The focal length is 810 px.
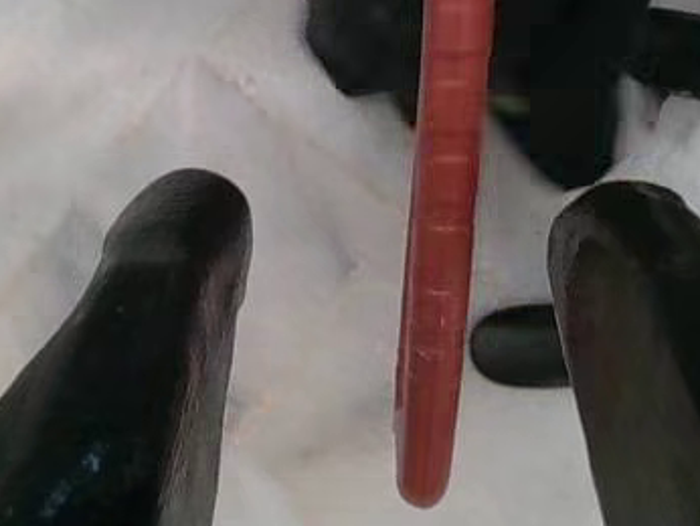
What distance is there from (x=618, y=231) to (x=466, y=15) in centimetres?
2.9

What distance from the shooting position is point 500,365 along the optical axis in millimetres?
661

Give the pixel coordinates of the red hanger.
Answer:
[454,104]

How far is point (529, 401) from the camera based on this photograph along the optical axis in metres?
0.675

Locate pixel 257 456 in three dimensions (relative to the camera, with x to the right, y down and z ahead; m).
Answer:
(-0.076, 0.160, 0.698)

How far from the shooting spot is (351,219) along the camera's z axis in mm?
698

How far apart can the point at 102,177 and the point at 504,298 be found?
0.367 metres

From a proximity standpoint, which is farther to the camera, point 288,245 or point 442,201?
point 288,245

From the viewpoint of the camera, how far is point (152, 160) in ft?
2.364

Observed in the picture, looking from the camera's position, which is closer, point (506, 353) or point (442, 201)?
point (442, 201)

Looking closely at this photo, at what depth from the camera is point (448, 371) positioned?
108 mm

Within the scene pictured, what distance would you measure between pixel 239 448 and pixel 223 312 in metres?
0.639

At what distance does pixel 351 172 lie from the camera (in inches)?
27.54

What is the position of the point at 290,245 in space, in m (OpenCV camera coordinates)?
(-0.050, -0.015, 0.703)

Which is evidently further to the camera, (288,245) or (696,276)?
(288,245)

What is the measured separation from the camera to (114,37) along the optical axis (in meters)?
0.729

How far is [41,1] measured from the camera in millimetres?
739

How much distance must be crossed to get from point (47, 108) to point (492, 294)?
431 millimetres
